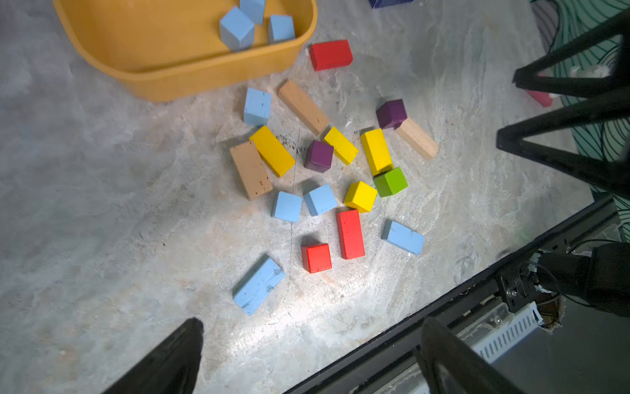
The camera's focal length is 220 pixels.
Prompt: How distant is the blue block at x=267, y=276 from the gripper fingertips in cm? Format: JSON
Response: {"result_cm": 18.1}

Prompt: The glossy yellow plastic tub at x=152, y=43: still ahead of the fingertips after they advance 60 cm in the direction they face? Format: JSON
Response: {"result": false}

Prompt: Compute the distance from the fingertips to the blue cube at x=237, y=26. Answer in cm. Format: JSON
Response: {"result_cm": 31.1}

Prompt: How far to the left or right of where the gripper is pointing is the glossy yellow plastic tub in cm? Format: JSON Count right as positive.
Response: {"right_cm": -19.0}

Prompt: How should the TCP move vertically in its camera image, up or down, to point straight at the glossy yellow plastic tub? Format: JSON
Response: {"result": "up"}

